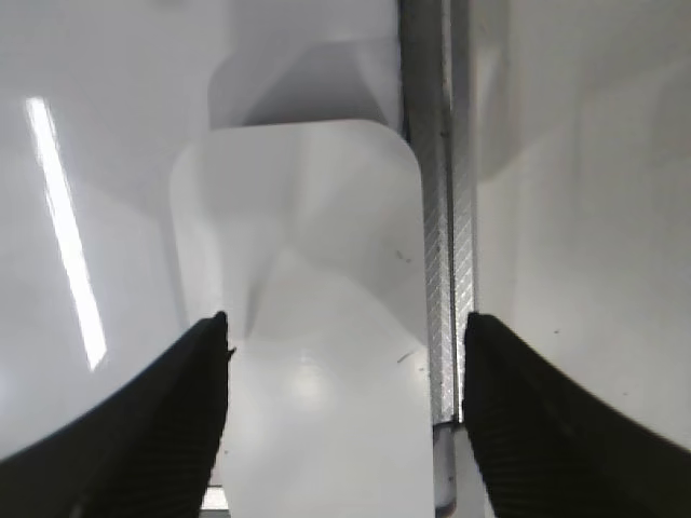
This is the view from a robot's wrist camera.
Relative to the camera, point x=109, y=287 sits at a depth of 0.171 meters.
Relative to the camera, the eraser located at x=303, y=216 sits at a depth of 0.127 meters.
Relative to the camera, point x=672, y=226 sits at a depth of 0.161 meters.
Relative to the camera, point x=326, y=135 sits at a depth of 0.125 meters.
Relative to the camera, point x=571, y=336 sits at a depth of 0.176 meters.
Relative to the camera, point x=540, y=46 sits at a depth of 0.146 meters.
